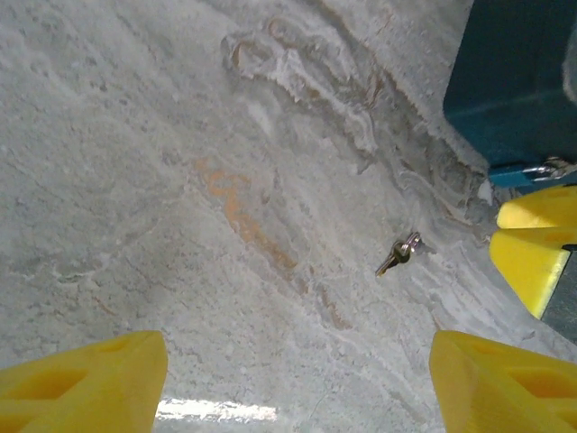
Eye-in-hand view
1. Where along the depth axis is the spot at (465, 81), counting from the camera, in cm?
23.9 cm, roughly.
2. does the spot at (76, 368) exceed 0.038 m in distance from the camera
Yep.
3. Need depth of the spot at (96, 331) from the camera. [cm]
It's roughly 13.5 cm from the lens.
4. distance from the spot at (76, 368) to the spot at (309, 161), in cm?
Best guess: 14.1 cm.
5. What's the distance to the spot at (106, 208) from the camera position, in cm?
I'd say 13.6 cm.
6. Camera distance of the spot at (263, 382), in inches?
Estimated at 6.9 in.
